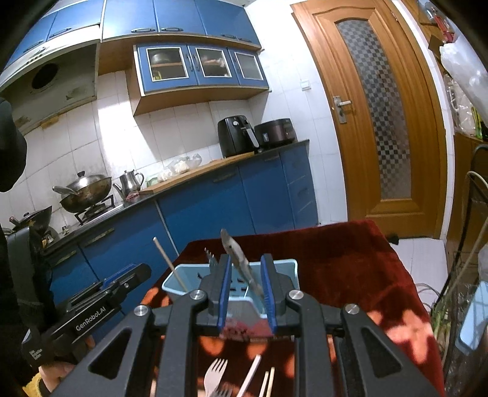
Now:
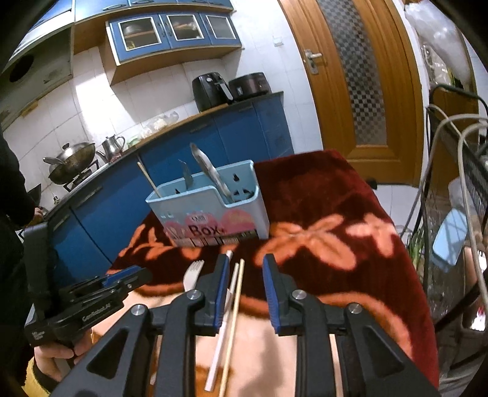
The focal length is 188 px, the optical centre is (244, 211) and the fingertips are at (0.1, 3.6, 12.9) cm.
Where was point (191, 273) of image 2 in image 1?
[212, 373]
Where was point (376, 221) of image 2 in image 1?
[415, 322]
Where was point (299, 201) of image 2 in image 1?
[337, 295]
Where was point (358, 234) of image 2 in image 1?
[396, 339]
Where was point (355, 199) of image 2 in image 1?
[396, 294]
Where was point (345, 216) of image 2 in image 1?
[384, 313]
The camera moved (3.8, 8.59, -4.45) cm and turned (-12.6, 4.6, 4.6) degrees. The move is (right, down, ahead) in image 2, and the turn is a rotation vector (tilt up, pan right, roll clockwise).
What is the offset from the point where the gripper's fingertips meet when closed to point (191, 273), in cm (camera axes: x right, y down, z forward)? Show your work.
Match in image 1: (212, 373)
Lens distortion: too large to triangulate
Estimated depth: about 26.6 cm
Right of the camera: about -8.1 cm
Down from the camera: about 9.3 cm
From the fingertips = (right, down, depth) - fingertips = (-8.1, 9.3, 26.6) - (0.1, 3.6, 12.9) = (-8.2, 5.7, 13.7) cm
If I closed now, would that point be between the fingertips? no
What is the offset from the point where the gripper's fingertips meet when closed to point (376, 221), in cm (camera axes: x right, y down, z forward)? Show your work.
Match in image 1: (415, 322)
Lens distortion: too large to triangulate
Estimated depth: about 23.7 cm
Right of the camera: about 20.4 cm
Down from the camera: about 1.5 cm
From the fingertips = (right, down, depth) - fingertips = (20.4, 1.5, 23.7) - (0.1, 3.6, 12.9) = (20.3, -2.1, 10.8) cm
If I closed now, would that point be between the fingertips? no
